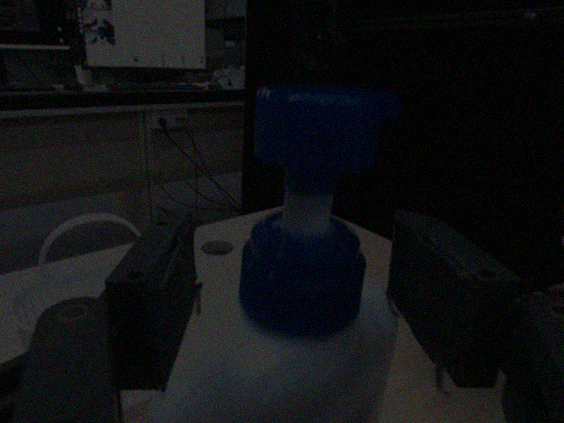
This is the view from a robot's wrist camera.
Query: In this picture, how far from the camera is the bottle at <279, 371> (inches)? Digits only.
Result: 4.2
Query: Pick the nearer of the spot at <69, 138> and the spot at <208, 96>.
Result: spot at <208, 96>
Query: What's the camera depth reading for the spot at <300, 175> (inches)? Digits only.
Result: 4.0
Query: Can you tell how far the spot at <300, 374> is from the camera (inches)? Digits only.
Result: 4.2
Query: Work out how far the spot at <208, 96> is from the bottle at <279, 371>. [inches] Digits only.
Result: 50.5
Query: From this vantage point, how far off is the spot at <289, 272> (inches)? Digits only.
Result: 4.2
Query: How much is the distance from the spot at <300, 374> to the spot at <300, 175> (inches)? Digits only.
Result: 2.2
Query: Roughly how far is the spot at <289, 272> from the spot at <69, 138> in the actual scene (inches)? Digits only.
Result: 64.9
